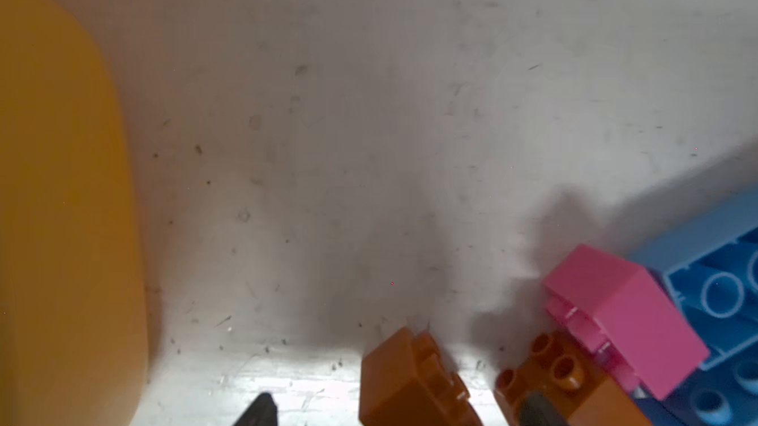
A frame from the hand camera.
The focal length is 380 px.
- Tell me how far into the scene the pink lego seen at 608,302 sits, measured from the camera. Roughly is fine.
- 10 centimeters.
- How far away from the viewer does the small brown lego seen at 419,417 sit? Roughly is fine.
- 10 centimeters.
